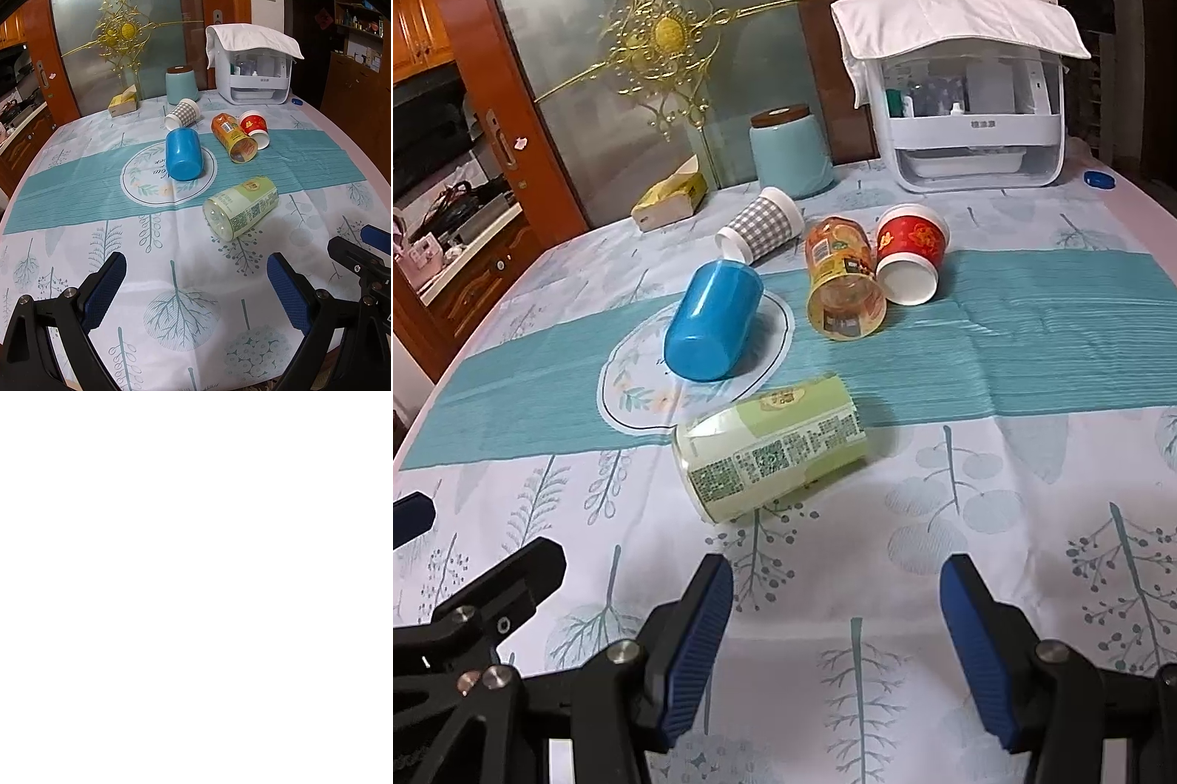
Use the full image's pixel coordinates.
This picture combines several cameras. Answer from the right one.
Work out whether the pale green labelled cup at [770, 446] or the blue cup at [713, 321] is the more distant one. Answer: the blue cup
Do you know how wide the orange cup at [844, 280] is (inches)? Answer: roughly 2.0in
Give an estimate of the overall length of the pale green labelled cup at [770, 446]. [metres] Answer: roughly 0.105m
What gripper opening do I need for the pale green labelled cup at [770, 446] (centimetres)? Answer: roughly 5.9cm
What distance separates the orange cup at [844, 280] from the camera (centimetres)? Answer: roughly 32.9cm
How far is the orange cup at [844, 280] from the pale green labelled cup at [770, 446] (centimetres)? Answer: roughly 15.7cm
